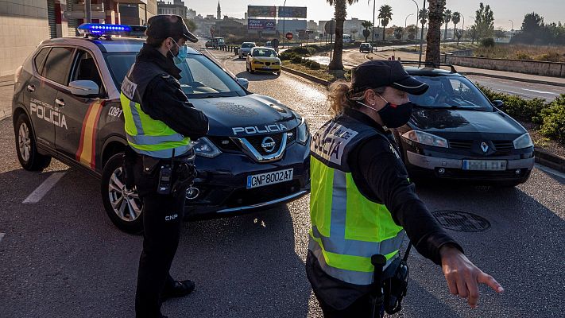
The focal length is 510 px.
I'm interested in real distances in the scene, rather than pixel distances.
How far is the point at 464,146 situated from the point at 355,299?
4667 mm

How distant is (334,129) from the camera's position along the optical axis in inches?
83.2

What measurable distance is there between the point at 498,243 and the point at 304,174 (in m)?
1.97

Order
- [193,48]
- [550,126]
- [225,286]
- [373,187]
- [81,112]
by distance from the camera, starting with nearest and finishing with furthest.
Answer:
[373,187] → [225,286] → [81,112] → [193,48] → [550,126]

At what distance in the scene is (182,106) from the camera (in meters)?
3.05

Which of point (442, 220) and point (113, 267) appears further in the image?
point (442, 220)

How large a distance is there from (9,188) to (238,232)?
3.03 meters

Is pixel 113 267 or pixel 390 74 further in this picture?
pixel 113 267

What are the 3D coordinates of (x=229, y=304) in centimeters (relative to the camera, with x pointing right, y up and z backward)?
(-37, -102, -362)

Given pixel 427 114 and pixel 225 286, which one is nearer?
pixel 225 286

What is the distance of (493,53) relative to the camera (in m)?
56.2

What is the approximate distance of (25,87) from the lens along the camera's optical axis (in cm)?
645

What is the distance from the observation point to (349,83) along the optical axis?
226cm

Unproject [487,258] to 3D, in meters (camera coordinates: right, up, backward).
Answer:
(1.82, -0.88, -4.56)

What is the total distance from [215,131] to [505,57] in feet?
168

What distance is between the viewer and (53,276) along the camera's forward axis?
3.98 m

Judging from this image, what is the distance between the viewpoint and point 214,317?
3438 mm

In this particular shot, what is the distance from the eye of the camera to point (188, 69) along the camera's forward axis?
598cm

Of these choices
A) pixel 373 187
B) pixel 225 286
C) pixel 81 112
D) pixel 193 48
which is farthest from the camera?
pixel 193 48

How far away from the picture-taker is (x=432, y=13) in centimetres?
1714

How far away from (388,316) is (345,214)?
1.74m

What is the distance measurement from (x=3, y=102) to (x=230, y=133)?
1012 centimetres

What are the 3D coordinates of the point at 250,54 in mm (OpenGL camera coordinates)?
(-1741, 5725, -28188)
